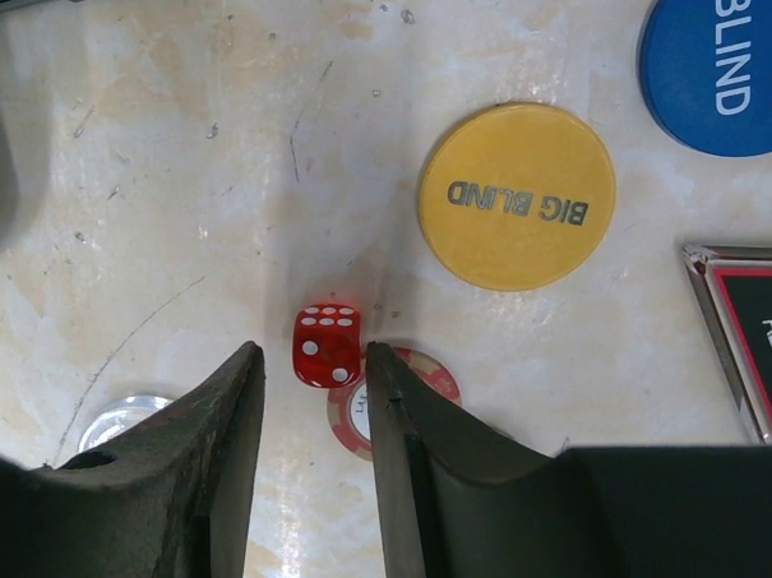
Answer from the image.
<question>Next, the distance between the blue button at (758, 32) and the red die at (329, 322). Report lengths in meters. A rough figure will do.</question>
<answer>0.12</answer>
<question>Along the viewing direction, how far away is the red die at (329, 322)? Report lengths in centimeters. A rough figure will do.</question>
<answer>15</answer>
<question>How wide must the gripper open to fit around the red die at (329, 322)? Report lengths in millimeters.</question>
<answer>17</answer>
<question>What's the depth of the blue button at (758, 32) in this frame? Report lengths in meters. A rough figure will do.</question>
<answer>0.12</answer>
